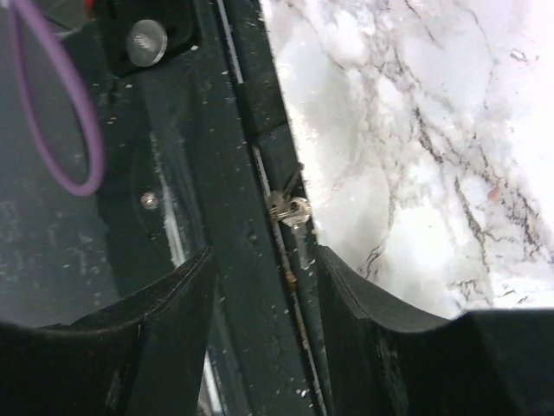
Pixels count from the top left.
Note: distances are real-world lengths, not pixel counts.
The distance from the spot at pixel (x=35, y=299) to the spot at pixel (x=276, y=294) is 8.1 inches.
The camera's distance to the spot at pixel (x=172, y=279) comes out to 4.1 inches.
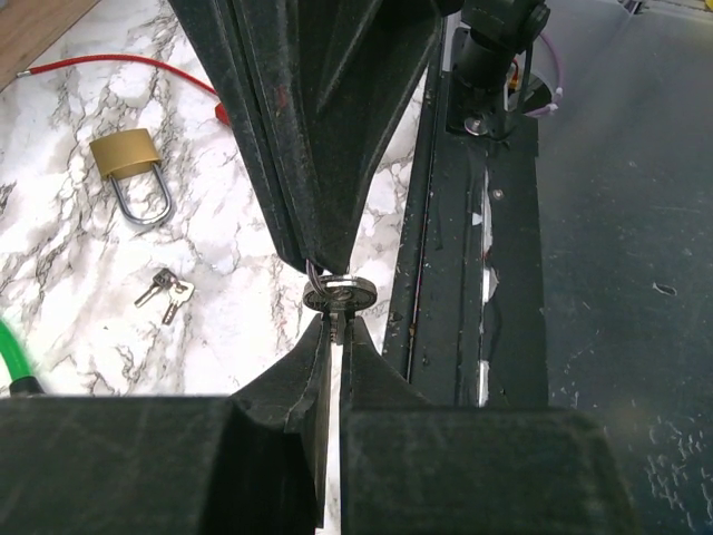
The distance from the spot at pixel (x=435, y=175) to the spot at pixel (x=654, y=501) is 14.1 inches.
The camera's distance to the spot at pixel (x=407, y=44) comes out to 4.7 inches.
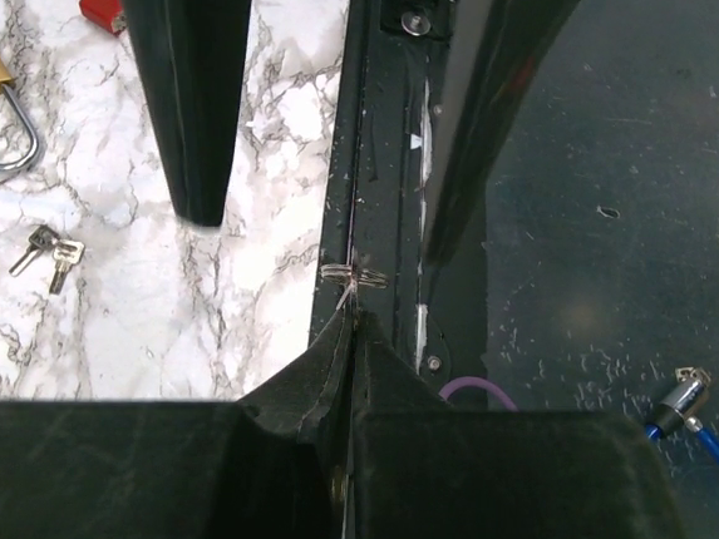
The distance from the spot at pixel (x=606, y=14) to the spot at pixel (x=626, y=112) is 5.1 inches.
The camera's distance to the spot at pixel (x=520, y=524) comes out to 1.1 inches.
